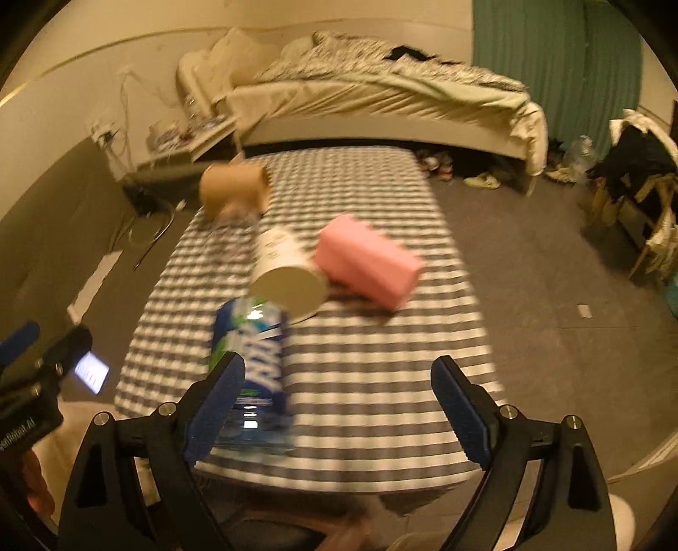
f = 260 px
dist point (509,173) to point (325,448) (centimetres):
189
point (375,109) depth value (centimetres):
114
distance from camera to point (253,381) (centimetres):
16
lens-to-point (325,448) distance (centimetres):
17
point (159,131) depth value (centimetres):
89
